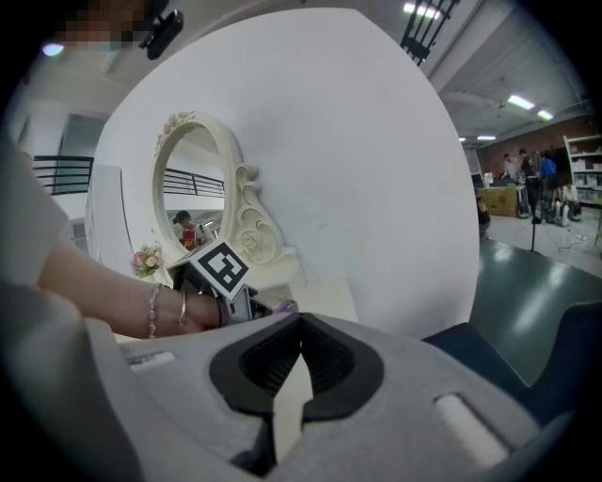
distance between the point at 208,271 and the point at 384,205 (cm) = 43.4
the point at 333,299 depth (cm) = 32.5
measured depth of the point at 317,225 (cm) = 42.1
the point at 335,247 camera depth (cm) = 42.2
